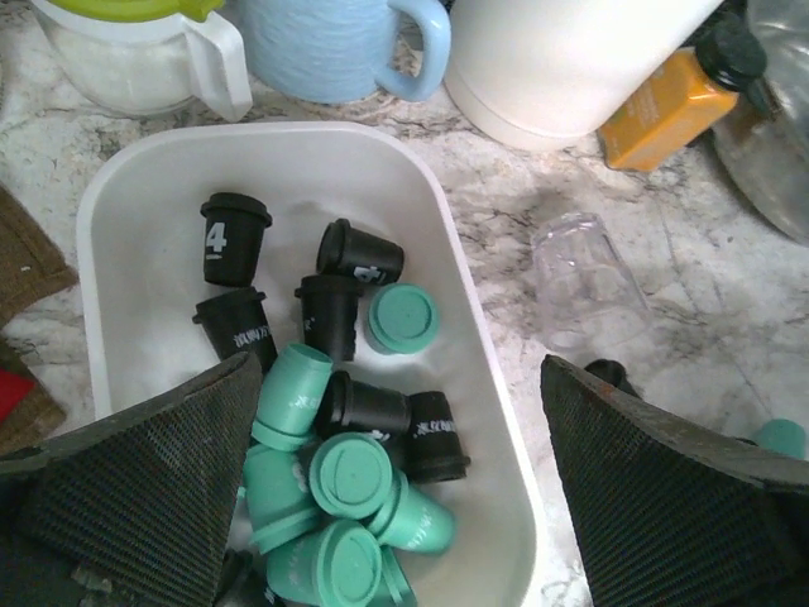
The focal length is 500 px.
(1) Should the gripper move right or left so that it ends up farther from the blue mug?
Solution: right
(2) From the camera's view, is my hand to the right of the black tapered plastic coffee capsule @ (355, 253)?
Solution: yes
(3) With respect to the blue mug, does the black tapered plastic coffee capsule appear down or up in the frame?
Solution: down
